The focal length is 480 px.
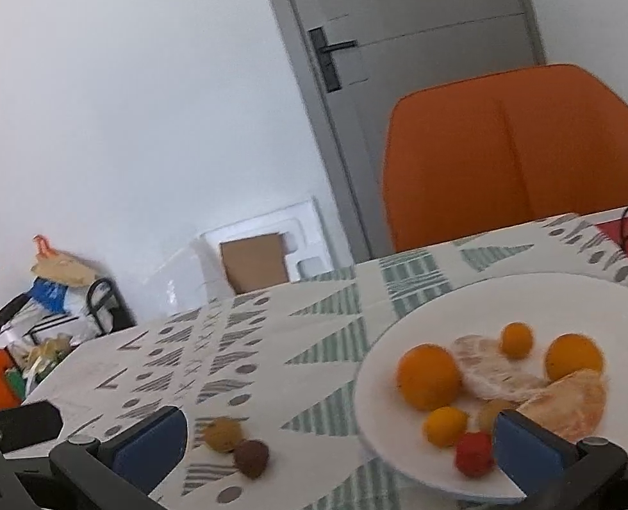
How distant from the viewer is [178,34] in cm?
157.0

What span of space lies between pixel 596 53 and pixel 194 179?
143.9 centimetres

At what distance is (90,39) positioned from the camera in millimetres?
1582

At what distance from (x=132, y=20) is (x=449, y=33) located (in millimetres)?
1149

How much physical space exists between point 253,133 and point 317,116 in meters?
0.239

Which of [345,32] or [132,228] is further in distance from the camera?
[132,228]

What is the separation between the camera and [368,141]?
1.661 meters

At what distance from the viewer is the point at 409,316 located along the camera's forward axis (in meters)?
0.340

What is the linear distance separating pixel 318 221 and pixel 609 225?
1.342m

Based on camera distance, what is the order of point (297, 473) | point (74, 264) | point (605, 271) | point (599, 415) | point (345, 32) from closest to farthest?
1. point (599, 415)
2. point (297, 473)
3. point (605, 271)
4. point (345, 32)
5. point (74, 264)

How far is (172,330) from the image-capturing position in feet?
1.802

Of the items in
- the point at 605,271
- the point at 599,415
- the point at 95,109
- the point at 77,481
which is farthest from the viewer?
the point at 95,109

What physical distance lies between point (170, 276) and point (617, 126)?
4.940 feet

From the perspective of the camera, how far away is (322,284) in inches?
20.83

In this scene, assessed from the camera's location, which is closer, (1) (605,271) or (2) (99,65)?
(1) (605,271)

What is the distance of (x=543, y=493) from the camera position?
6.4 cm

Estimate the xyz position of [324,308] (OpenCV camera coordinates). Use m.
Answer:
(0.010, 0.053, 0.472)

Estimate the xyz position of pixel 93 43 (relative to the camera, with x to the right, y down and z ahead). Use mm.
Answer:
(-856, -831, 1589)

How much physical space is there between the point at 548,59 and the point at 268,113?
3.364 ft

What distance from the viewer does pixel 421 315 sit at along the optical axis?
1.115ft

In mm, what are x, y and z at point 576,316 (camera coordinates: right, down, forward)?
(182, 40, 295)

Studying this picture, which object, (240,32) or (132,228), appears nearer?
(240,32)

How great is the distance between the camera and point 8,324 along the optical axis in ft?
5.878
